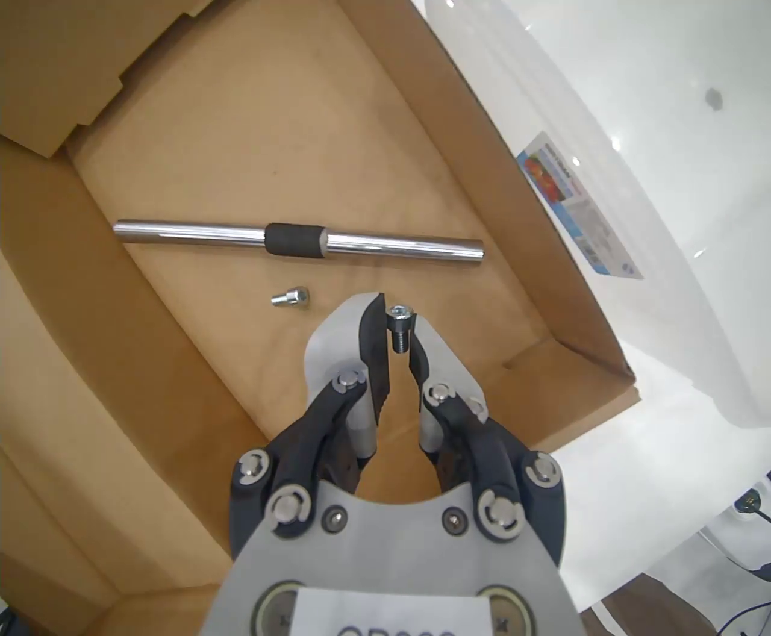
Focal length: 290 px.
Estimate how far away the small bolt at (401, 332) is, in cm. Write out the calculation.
True size ≈ 2.2 cm
Edge pixels: (401, 305), (401, 353)
Apparent size = 353 - 305 = 48 px
Depth = focal length × true size / apparent size = 290 × 2.2 / 48 = 13.3 cm
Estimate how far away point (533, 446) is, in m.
0.12
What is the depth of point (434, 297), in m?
0.17
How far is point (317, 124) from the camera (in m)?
0.16
